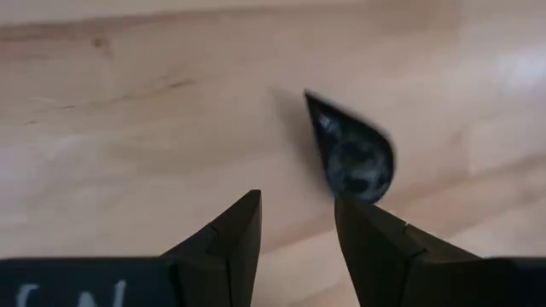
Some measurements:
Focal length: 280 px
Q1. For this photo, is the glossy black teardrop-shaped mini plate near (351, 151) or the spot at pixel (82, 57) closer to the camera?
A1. The spot at pixel (82, 57) is nearer.

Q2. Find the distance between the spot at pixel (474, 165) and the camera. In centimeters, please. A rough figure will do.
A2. Its depth is about 22 centimeters.

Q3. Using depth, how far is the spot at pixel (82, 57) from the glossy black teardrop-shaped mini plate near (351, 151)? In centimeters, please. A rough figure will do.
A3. My estimate is 14 centimeters.

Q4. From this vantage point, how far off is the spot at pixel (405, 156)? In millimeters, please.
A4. Depth: 194 millimeters.

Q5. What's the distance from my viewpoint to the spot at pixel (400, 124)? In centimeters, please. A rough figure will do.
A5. 19 centimeters.

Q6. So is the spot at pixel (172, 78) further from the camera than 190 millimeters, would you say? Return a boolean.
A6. False

